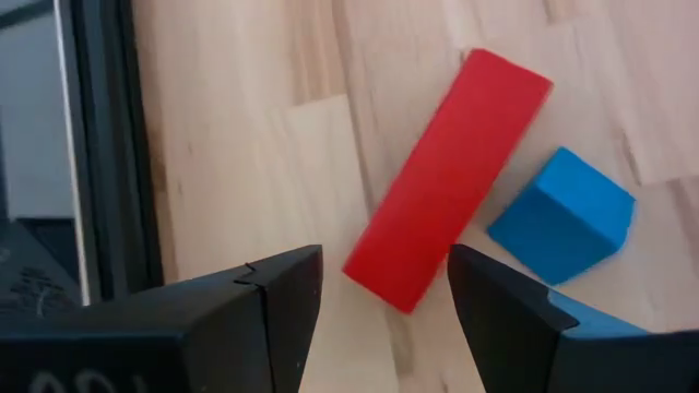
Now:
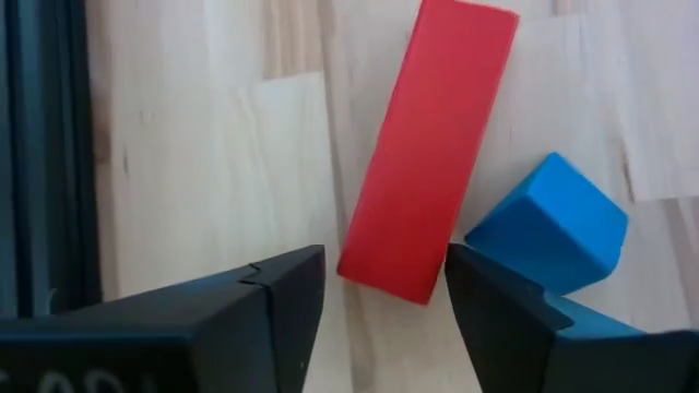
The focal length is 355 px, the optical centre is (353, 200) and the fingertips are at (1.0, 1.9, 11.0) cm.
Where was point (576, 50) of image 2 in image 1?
[573, 53]
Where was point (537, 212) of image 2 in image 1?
[550, 202]
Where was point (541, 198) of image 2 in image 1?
[552, 189]
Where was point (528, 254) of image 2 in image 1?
[544, 240]
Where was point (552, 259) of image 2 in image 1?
[566, 242]
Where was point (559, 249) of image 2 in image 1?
[572, 233]
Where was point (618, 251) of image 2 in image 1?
[626, 231]
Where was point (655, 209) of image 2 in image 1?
[661, 189]
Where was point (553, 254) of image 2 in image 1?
[566, 238]
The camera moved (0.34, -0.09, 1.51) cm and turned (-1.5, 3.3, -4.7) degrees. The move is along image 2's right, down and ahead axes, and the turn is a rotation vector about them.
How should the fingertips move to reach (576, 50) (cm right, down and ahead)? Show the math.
In image 1: (573, 53)
Lens distortion: small
Corrected for the turn = (573, 53) rotated by (1.5, -3.3, 4.7) degrees = (559, 65)
Disparity in x = 559 - 576 = -17 px
Pixels from centre = 559 - 353 = 206 px
Depth = (focal length * move right - pixels from centre * move ahead) / disparity = (355 * 0.34 - 206 * 1.51) / (-17) = (120.7 - 311.06) / (-17) = -190.36 / (-17) = 11.2 cm
Right of the camera = (x - centre x) * depth / focal length = (576 - 353) * 11.2 / 355 = 7.0 cm
Down from the camera = (y - centre y) * depth / focal length = (50 - 200) * 11.2 / 355 = -4.7 cm
From the fingertips = (right, down, depth) - fingertips = (7.0, -4.7, 11.2) - (1.0, 1.9, 11.0) = (6.0, -6.6, 0.2) cm
Between the fingers? no
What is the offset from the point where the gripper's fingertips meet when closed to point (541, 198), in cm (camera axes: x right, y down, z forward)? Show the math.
In image 1: (552, 189)
Lens distortion: small
Corrected for the turn = (552, 189) rotated by (1.5, -3.3, 4.7) degrees = (527, 195)
Disparity in x = 527 - 541 = -14 px
Pixels from centre = 527 - 353 = 174 px
Depth = (focal length * move right - pixels from centre * move ahead) / disparity = (355 * 0.34 - 174 * 1.51) / (-14) = (120.7 - 262.74) / (-14) = -142.04 / (-14) = 10.1 cm
Right of the camera = (x - centre x) * depth / focal length = (541 - 353) * 10.1 / 355 = 5.3 cm
Down from the camera = (y - centre y) * depth / focal length = (198 - 200) * 10.1 / 355 = -0.1 cm
From the fingertips = (right, down, depth) - fingertips = (5.3, -0.1, 10.1) - (1.0, 1.9, 11.0) = (4.3, -2.0, -0.9) cm
Between the fingers? no
